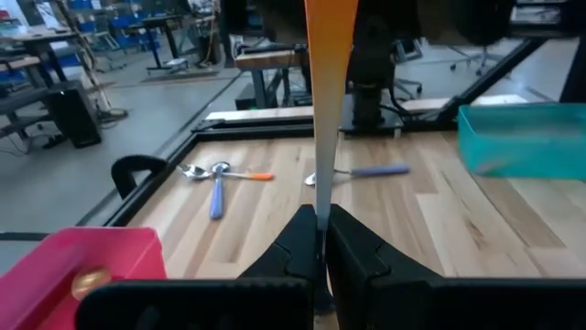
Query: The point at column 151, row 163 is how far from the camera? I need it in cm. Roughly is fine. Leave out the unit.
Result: 50
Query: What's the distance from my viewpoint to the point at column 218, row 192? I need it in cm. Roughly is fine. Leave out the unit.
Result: 45
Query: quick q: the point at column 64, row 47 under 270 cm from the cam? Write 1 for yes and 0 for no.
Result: 0
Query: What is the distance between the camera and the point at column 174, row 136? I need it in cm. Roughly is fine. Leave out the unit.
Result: 292
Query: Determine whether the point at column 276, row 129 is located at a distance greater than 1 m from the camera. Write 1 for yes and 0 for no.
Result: 0
